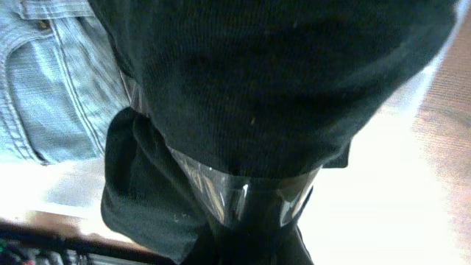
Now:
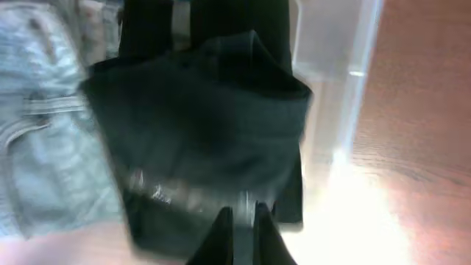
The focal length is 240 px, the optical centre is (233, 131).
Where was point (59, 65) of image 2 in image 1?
out of view
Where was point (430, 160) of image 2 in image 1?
out of view
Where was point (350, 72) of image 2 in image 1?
out of view
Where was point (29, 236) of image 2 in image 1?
[46, 162]
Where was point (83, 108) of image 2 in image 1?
[91, 14]
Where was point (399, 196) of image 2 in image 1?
[443, 142]
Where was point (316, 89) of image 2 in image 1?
hidden
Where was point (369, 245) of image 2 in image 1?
[398, 193]
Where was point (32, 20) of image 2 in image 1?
out of view
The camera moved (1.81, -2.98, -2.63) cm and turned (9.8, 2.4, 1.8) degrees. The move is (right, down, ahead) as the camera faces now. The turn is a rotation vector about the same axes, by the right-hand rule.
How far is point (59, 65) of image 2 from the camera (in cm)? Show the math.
In image 1: out of view, so can't triangulate
Estimated depth ≈ 18.2 cm
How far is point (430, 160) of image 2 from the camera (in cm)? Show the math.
In image 1: out of view, so can't triangulate
Estimated depth ≈ 28.5 cm
